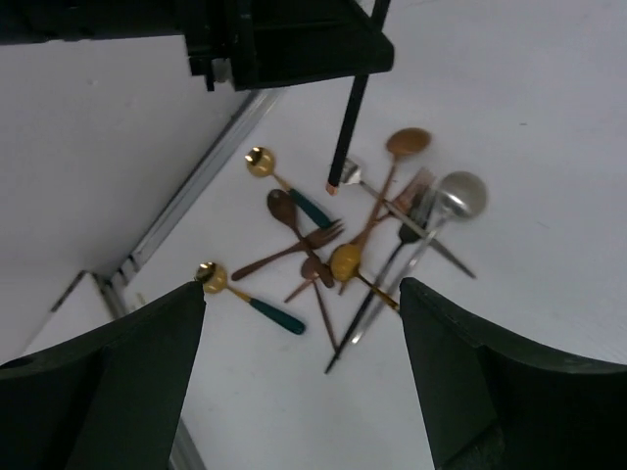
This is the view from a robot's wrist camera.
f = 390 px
The spot at pixel <495, 412> or the spot at pixel <233, 242>: which one is nearer the camera?
=> Looks like the spot at pixel <495, 412>.
Relative to the camera, is the spot at pixel <582, 124> farther off than the spot at pixel <131, 128>?
=> No
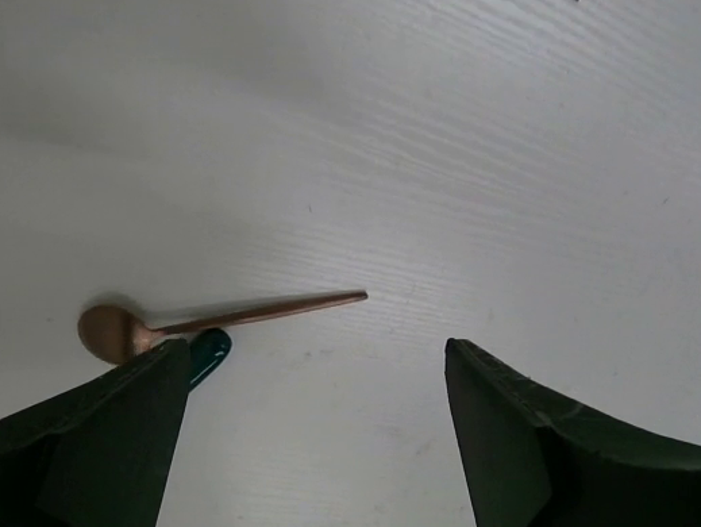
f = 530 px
The spot at pixel <576, 173> or the spot at pixel <253, 33>: which one is nearer the camera?
=> Looks like the spot at pixel <253, 33>.
Relative to the camera, is the spot at pixel <282, 131> farther off than the spot at pixel <315, 333>?
=> No
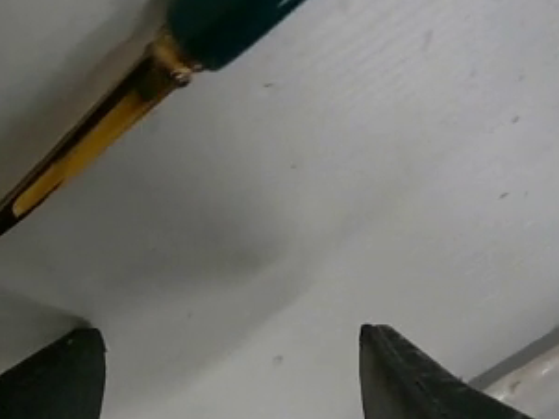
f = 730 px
The spot at pixel <252, 101> or the spot at pixel <350, 156>: which one is nearer the camera?
=> Looks like the spot at pixel <252, 101>.
Relative to the camera, is the spot at pixel <195, 266> farther off than the spot at pixel <4, 254>?
=> Yes
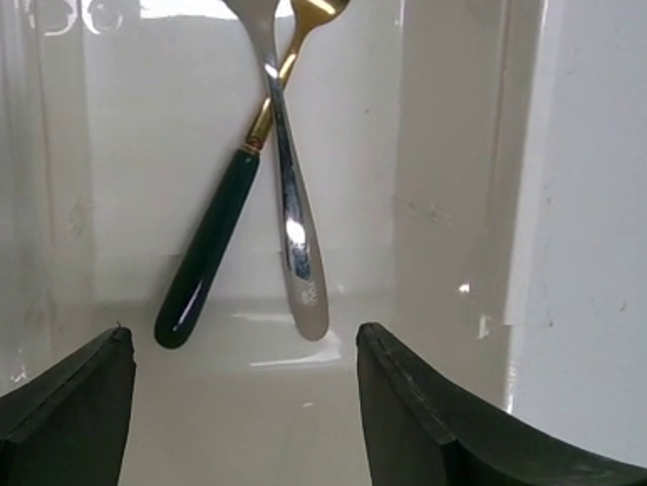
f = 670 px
The spot at pixel <106, 361> or the spot at pixel <584, 32>: which one is nearer the camera?
=> Looks like the spot at pixel <106, 361>.
